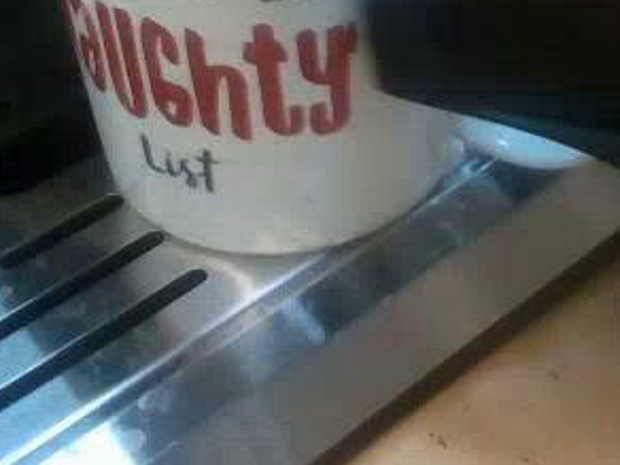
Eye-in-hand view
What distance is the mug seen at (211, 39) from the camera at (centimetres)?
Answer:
23.0 cm.
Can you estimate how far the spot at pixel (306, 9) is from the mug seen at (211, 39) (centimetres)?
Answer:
1.8 cm.
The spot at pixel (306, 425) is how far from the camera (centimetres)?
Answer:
26.3 cm.
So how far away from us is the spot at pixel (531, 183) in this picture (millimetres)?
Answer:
286 mm.
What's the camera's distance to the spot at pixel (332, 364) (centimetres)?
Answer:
26.1 cm.
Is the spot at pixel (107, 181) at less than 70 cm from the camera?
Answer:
Yep.
